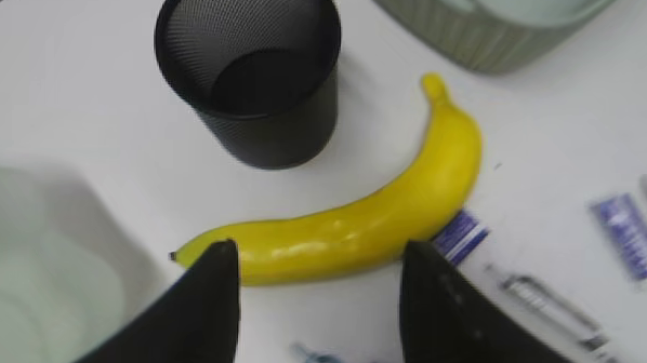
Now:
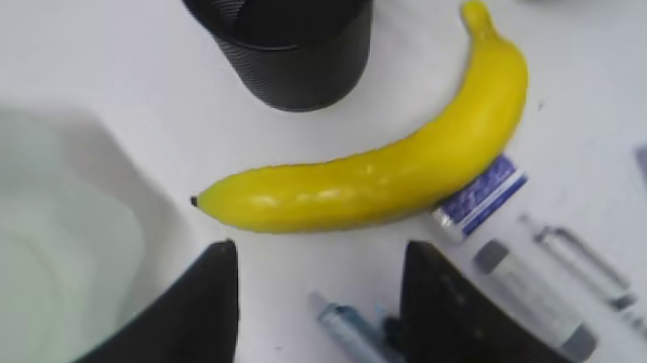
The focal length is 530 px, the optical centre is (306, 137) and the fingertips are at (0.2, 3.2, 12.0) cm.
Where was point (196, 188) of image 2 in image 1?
[174, 245]
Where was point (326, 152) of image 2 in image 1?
[297, 208]
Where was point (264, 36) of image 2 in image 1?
[241, 101]
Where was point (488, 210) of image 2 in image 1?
[454, 260]
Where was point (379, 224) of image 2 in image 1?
[351, 275]
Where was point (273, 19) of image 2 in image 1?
[249, 86]
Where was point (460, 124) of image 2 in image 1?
[422, 182]
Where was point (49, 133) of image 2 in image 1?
[34, 190]
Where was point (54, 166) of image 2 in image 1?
[37, 222]
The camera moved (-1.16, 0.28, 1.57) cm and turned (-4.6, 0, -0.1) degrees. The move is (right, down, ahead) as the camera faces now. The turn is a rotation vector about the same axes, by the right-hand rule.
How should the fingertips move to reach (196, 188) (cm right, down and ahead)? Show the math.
In image 1: (174, 245)
Lens distortion: small, but the shift is too small to rely on once the turn is undone
Depth by eye ≈ 28.9 cm
Right of the camera = (x - centre x) × depth / focal length = (196 - 306) × 28.9 / 530 = -6.0 cm
Down from the camera = (y - centre y) × depth / focal length = (188 - 137) × 28.9 / 530 = 2.8 cm
From the fingertips = (right, down, depth) - fingertips = (-6.0, 2.8, 28.9) - (0.2, 3.2, 12.0) = (-6.2, -0.4, 16.9) cm
Would the fingertips close on that exact spot? no
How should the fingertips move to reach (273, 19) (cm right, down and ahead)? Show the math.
In image 1: (249, 86)
Lens distortion: too large to triangulate
Depth by eye ≈ 29.1 cm
Right of the camera = (x - centre x) × depth / focal length = (273 - 306) × 29.1 / 530 = -1.8 cm
Down from the camera = (y - centre y) × depth / focal length = (19 - 137) × 29.1 / 530 = -6.5 cm
From the fingertips = (right, down, depth) - fingertips = (-1.8, -6.5, 29.1) - (0.2, 3.2, 12.0) = (-2.0, -9.7, 17.1) cm
Would the fingertips close on that exact spot? no
